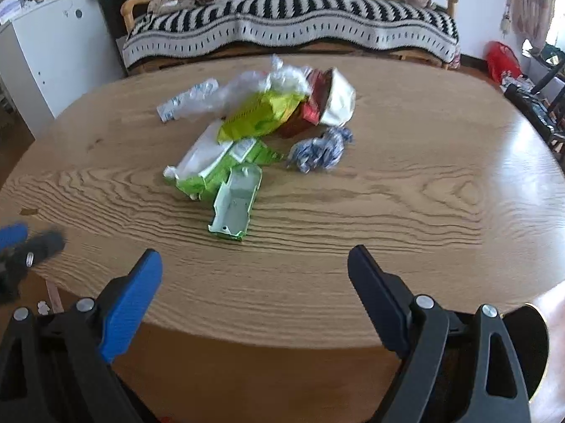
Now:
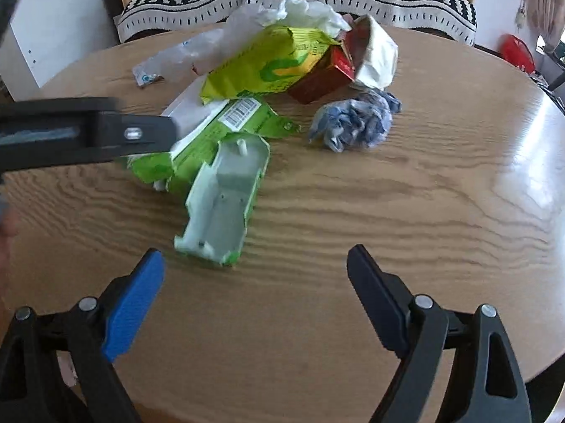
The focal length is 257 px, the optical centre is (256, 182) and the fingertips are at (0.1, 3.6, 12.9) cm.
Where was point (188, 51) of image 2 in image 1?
[206, 105]
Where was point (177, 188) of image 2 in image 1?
[206, 198]
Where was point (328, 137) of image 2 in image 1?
[299, 163]
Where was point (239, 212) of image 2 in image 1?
[244, 211]
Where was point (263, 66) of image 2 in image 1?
[256, 123]
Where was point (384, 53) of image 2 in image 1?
[342, 100]
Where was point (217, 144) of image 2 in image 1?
[229, 170]
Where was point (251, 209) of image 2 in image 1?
[251, 209]
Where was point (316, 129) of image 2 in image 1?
[291, 159]
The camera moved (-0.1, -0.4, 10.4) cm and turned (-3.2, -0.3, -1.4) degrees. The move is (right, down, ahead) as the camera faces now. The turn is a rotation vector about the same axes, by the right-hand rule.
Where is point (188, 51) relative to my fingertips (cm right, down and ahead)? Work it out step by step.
Same point in image 1: (206, 105)
Lens distortion: too large to triangulate
Estimated depth ≈ 18.9 cm
Right of the camera ≈ -5.6 cm
Down from the camera ≈ -11.0 cm
Offset = (right, down, depth) − fingertips = (-5.6, -11.0, 18.9) − (0.1, 3.6, 12.9) = (-5.7, -14.6, 6.0) cm
If I closed now, would that point be between the fingertips? no
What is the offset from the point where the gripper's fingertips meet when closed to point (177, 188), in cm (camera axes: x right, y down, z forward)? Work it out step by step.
Same point in image 1: (206, 198)
Lens distortion: small
Without the rotation = (206, 198) rotated by (3.2, 0.3, 1.4) degrees = (207, 182)
Disparity in x = 207 − 177 = 30 px
Pixels from centre = 207 − 256 = -49 px
Depth = (focal length × move right − pixels from centre × move ahead) ÷ disparity = (257 × (-0.1) − (-49) × 10.4) ÷ 30 = (-25.7 − (-509.6)) ÷ 30 = 483.9 ÷ 30 = 16.1 cm
Right of the camera ≈ -5.1 cm
Down from the camera ≈ 0.4 cm
Offset = (right, down, depth) − fingertips = (-5.1, 0.4, 16.1) − (0.1, 3.6, 12.9) = (-5.2, -3.2, 3.2) cm
If I closed now, would that point be between the fingertips? no
